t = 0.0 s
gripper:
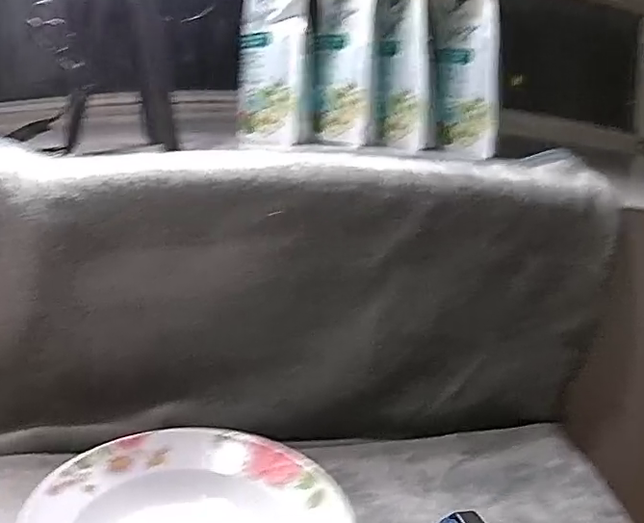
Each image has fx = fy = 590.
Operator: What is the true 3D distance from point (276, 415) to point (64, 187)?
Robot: Approximately 8.3 inches
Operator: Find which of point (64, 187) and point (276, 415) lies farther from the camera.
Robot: Point (276, 415)
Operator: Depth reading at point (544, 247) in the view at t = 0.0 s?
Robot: Approximately 16.0 inches
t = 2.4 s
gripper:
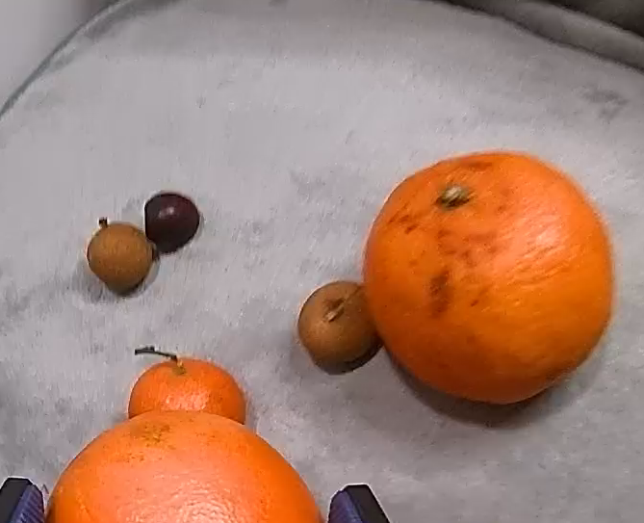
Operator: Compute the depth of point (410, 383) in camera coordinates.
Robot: Approximately 7.1 inches
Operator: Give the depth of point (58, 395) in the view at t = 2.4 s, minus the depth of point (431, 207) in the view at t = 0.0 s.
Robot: -6.9 inches
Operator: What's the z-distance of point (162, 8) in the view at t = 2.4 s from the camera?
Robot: Approximately 13.9 inches
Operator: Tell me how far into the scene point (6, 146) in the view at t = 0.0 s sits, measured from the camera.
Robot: Approximately 14.0 inches
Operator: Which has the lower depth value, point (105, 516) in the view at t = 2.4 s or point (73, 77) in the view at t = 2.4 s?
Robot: Point (105, 516) in the view at t = 2.4 s
